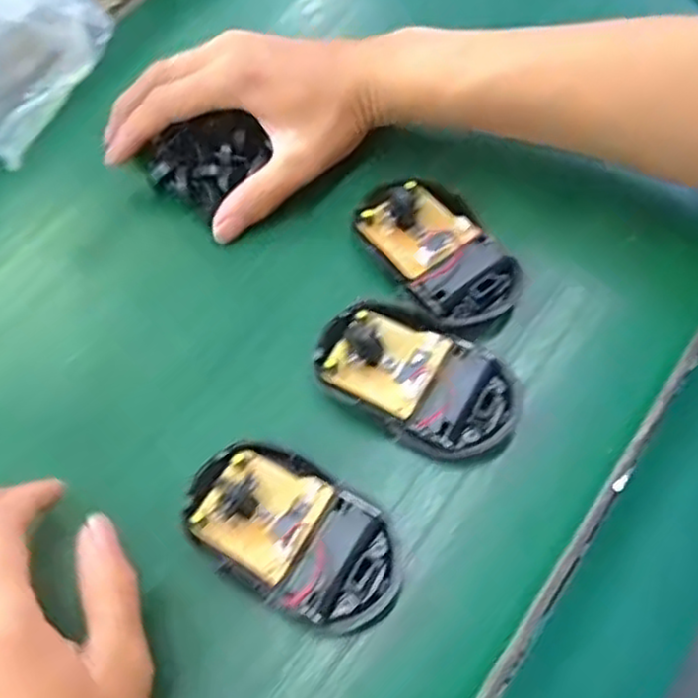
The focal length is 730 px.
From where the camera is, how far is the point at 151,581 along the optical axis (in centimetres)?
31.0

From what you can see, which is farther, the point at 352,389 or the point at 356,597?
the point at 352,389

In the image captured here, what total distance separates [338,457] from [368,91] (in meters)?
0.188

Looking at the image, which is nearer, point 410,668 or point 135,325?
point 410,668

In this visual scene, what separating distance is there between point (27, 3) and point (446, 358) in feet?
0.895

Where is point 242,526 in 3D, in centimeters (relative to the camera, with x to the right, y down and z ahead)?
(-4.6, 7.6, 31.2)

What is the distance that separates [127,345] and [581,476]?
9.38 inches

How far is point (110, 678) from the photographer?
0.251 metres

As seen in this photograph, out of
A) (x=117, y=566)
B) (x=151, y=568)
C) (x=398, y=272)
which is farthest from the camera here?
(x=398, y=272)

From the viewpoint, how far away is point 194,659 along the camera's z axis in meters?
0.296

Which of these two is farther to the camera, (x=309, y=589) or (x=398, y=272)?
(x=398, y=272)

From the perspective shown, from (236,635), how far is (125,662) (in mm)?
54

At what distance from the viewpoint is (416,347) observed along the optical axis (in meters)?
0.346

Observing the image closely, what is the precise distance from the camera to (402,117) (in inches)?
15.16

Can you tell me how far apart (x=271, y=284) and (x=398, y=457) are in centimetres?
11.6

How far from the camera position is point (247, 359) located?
370 millimetres

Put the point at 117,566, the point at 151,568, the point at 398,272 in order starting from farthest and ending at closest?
the point at 398,272
the point at 151,568
the point at 117,566

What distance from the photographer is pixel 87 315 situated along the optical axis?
0.407 metres

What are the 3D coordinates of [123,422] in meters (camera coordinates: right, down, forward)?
(-0.112, 0.037, 0.364)

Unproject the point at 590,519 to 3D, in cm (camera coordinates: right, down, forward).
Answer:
(10.6, 7.5, 32.2)

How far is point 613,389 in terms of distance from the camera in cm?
35.3

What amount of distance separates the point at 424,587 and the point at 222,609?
0.282 ft

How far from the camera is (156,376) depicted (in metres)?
0.376
